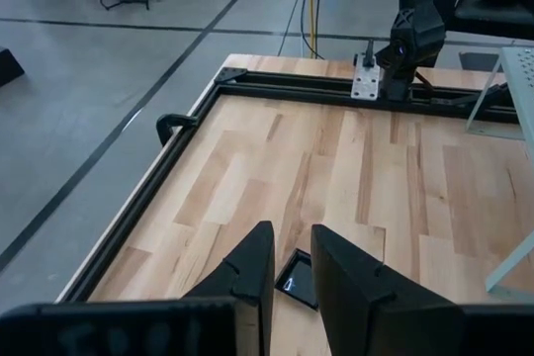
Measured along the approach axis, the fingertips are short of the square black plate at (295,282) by 9.3 in.
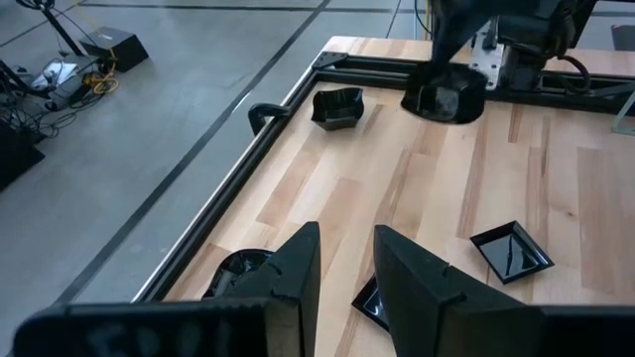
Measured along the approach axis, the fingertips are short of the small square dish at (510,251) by 8.7 in.
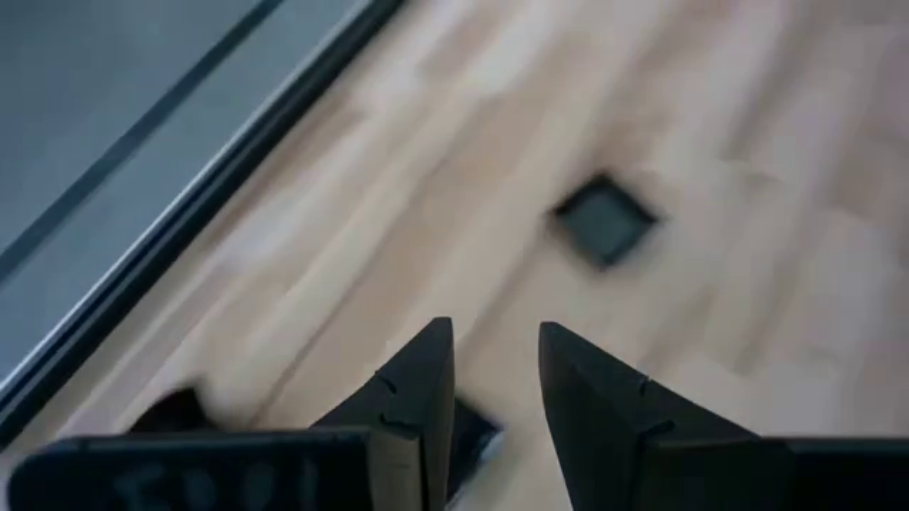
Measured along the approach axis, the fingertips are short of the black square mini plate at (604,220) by 9.4 in.
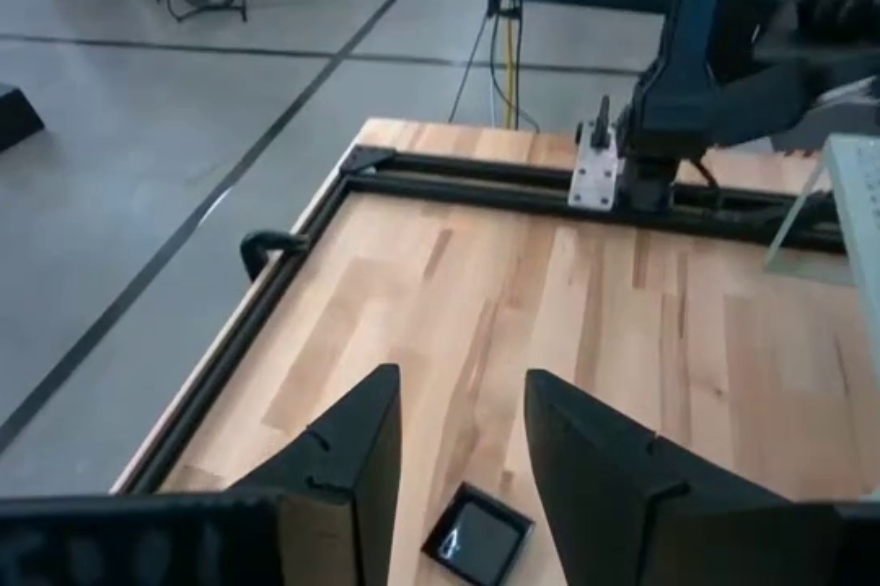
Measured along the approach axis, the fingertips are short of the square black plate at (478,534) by 8.3 in.
